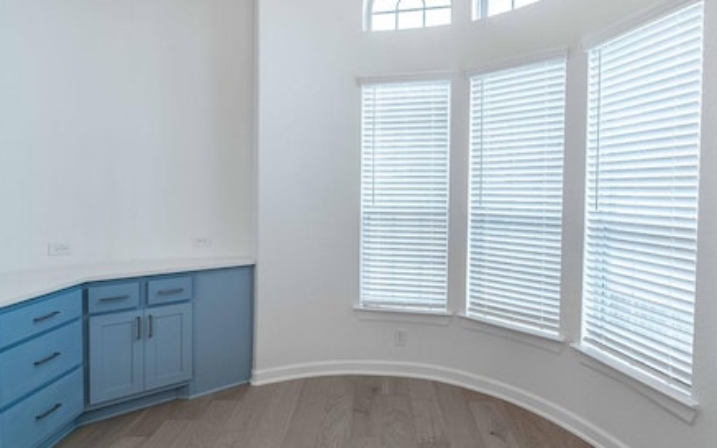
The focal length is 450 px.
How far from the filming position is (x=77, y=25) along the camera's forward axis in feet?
10.1

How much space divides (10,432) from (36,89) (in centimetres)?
203

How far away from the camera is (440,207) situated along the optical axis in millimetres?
3272

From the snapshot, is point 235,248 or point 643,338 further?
point 235,248

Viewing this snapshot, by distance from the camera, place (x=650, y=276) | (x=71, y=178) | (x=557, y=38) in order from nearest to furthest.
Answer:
(x=650, y=276) → (x=557, y=38) → (x=71, y=178)

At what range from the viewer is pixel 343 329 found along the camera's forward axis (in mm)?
3520

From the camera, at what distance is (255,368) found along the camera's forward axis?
339 centimetres

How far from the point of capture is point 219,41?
3.43 meters

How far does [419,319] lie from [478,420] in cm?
83

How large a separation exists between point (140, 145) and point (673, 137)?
3330 mm

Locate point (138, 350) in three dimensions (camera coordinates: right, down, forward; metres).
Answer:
(-1.37, 0.78, 2.94)

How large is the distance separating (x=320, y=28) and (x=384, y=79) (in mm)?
615

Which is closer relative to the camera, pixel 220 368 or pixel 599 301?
pixel 599 301

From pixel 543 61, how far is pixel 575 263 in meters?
1.25

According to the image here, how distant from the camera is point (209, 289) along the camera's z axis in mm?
3170

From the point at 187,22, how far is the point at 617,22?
2.92m

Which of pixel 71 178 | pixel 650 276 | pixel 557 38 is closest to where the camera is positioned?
pixel 650 276

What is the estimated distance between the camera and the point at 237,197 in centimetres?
354

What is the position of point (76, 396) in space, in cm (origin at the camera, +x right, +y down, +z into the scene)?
(-160, 97, 271)

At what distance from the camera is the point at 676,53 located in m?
1.88

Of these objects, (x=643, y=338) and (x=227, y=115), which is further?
(x=227, y=115)

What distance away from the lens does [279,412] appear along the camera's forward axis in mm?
2958

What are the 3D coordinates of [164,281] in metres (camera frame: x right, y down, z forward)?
(-1.24, 0.36, 2.99)
